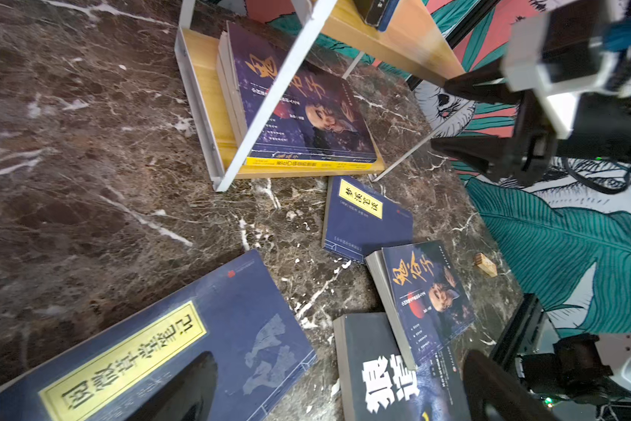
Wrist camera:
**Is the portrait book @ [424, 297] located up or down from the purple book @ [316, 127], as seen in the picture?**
Down

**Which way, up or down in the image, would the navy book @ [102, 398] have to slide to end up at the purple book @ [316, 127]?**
Up

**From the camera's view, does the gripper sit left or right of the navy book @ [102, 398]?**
Right

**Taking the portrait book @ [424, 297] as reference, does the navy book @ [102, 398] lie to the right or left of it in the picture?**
Left

